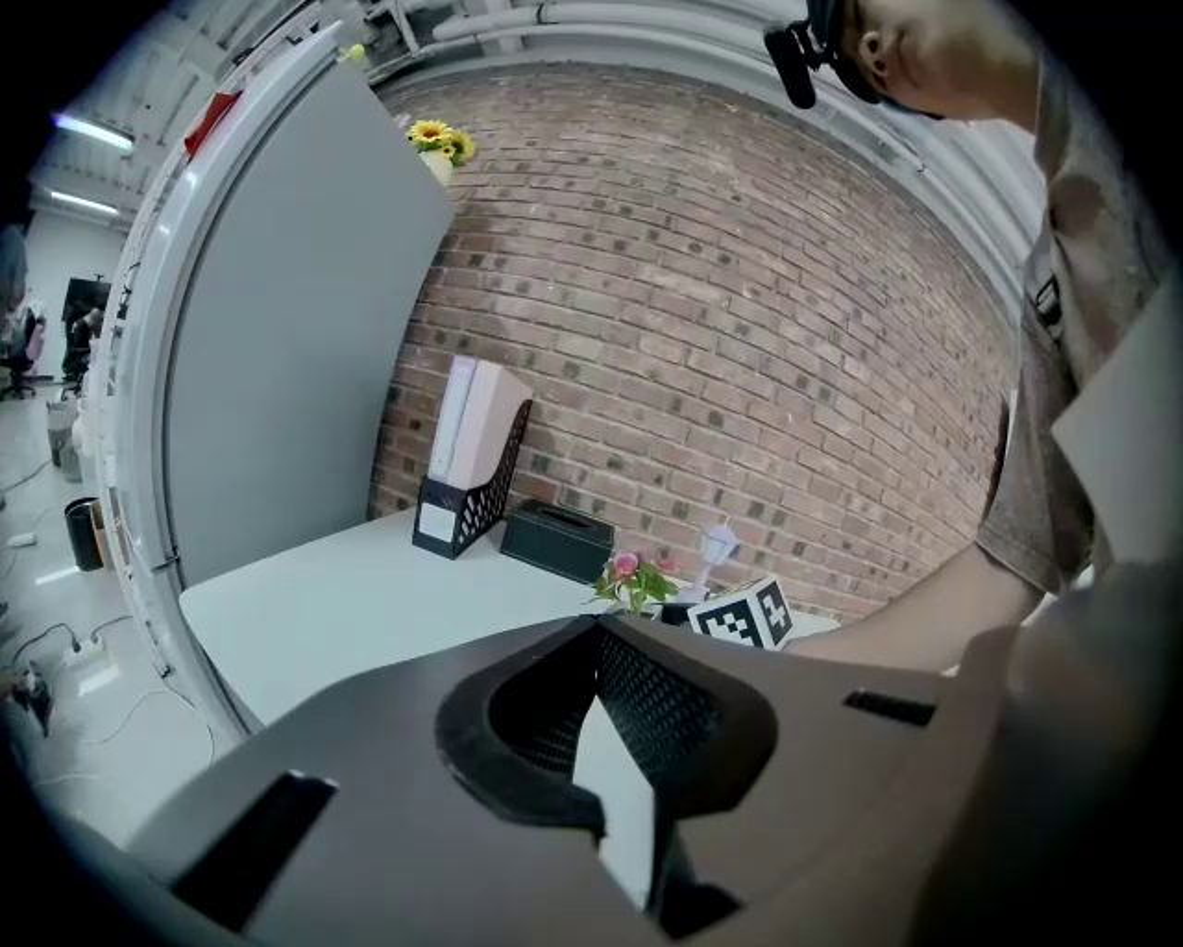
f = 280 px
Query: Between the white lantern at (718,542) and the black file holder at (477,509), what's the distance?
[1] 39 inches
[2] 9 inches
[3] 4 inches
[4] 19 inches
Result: 4
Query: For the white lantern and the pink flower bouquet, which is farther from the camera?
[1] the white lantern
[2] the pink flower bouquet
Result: 1
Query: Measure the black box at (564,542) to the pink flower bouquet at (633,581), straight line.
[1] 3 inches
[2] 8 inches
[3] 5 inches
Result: 2
